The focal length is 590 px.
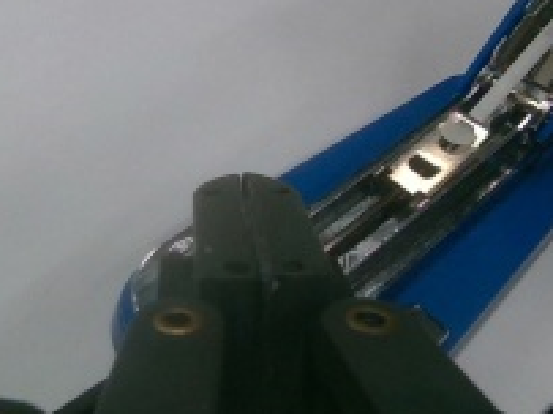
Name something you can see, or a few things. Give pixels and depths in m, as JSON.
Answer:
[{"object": "blue stapler", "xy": [478, 202], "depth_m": 0.142}]

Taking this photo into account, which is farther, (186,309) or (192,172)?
(192,172)

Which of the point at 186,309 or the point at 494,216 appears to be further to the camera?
the point at 494,216

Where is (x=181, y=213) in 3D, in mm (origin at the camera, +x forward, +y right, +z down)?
(154, -25, 2)

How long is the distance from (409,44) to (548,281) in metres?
0.10

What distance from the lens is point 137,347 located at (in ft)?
0.21

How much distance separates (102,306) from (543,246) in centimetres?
10.8

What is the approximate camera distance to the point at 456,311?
135 millimetres

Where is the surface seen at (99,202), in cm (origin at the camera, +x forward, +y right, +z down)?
(15.1, -4.7, -0.1)

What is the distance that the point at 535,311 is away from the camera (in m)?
0.15

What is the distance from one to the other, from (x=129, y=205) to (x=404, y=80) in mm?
102

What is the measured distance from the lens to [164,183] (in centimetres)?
15.9

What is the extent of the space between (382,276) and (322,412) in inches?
1.31

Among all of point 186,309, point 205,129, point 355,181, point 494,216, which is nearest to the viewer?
point 186,309

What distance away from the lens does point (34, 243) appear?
14.0 cm

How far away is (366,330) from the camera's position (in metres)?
0.07

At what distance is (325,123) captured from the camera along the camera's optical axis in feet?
0.60

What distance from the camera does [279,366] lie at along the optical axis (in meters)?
0.08
